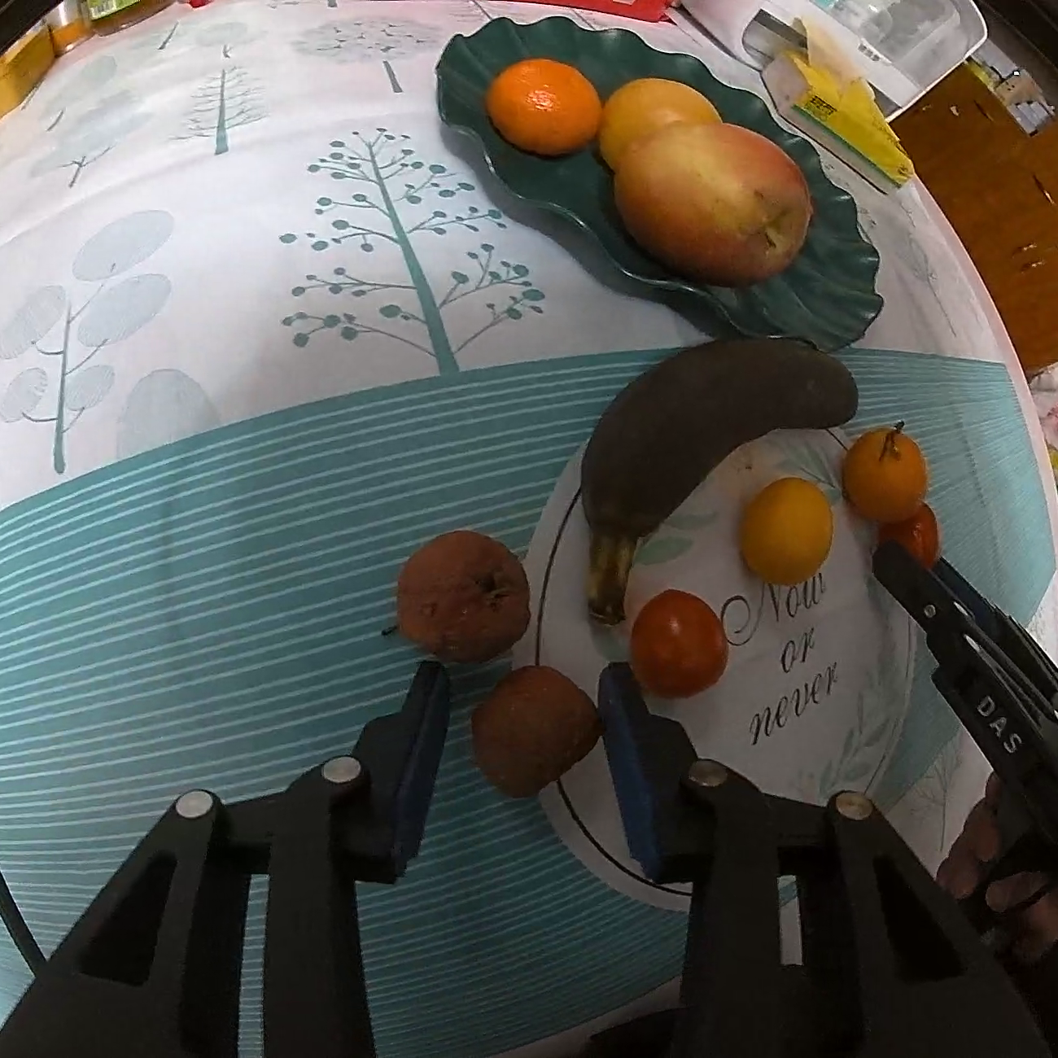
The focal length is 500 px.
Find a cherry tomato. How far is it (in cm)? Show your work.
Position in the image: (679, 644)
Edges: (679, 590), (679, 697)
Apparent size = 697 - 590 = 107 px
True size ≈ 2.9 cm
Distance from the camera = focal length * true size / apparent size = 500 * 2.9 / 107 = 13.6 cm
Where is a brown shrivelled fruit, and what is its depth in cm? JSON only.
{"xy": [535, 725], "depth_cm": 10.5}
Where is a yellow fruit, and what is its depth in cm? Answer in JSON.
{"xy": [788, 519], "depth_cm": 13.5}
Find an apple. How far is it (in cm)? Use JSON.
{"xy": [715, 203], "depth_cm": 11.2}
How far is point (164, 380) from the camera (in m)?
0.115
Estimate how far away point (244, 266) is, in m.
0.125
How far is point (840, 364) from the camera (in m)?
0.155
